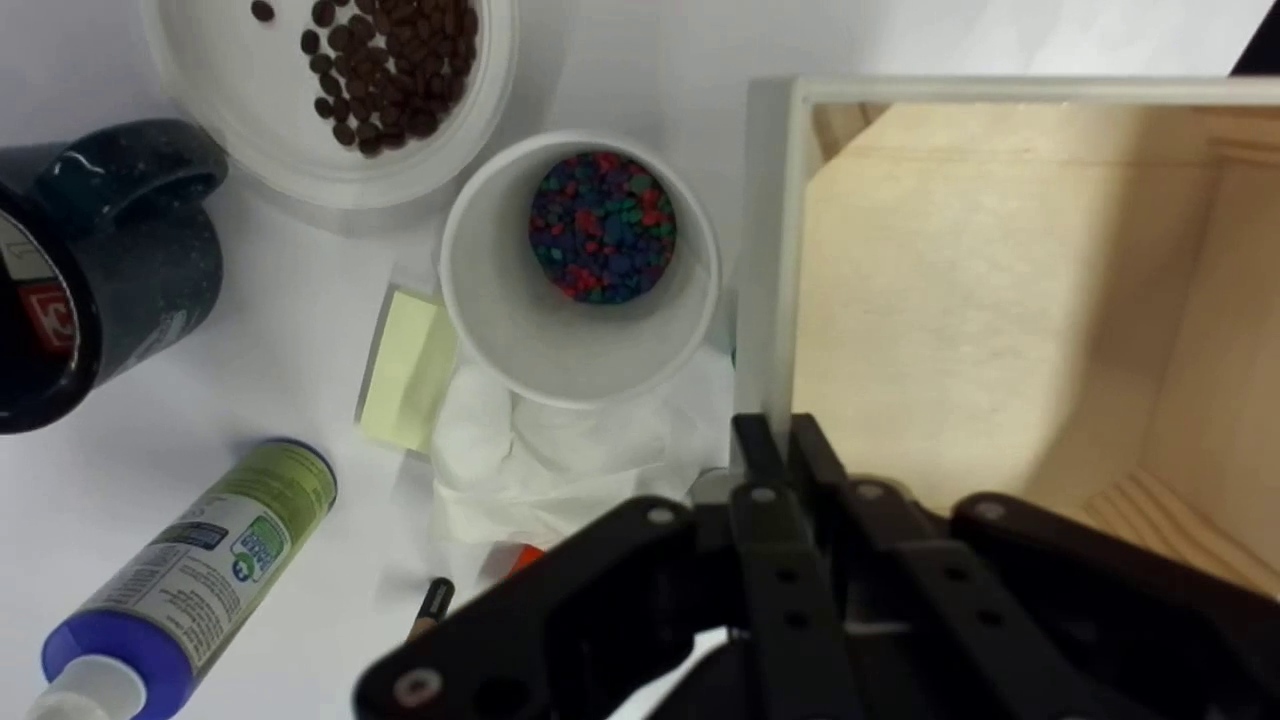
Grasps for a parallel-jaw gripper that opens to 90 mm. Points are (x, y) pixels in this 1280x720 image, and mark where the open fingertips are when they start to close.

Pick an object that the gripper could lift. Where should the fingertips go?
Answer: [[440, 229], [688, 136]]

